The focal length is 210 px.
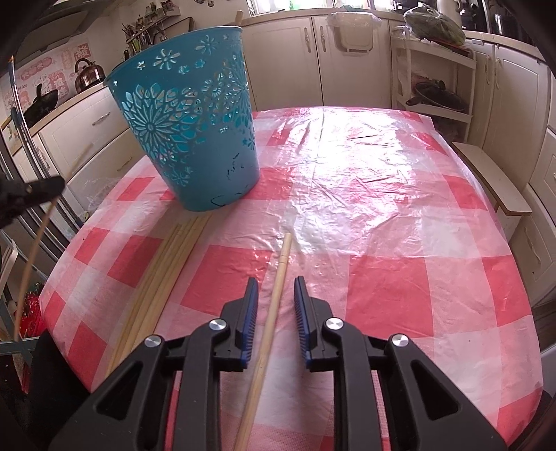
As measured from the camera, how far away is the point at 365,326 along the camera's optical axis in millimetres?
105

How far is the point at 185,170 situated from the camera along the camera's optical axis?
0.536 ft

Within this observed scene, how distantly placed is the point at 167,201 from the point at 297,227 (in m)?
0.164

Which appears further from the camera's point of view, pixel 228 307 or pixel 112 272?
pixel 112 272

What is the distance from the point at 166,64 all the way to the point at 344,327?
0.179 m

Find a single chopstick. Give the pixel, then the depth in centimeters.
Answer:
(278,278), 13.9 centimeters

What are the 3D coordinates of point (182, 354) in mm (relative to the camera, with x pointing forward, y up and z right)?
(66, -47, -36)

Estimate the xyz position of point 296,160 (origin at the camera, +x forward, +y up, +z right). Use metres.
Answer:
(0.236, 0.083, 0.021)

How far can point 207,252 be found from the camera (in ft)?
0.544

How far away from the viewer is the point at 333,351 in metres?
0.069

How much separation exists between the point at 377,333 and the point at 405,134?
0.923 ft

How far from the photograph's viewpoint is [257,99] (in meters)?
1.010

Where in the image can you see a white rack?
(434, 69)

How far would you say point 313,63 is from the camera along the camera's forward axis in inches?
31.33

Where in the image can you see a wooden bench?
(493, 177)

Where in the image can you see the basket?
(188, 121)

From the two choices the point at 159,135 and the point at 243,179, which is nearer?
the point at 159,135

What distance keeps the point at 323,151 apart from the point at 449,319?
219mm

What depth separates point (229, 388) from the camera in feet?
0.302

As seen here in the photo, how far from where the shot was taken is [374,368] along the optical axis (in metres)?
0.065
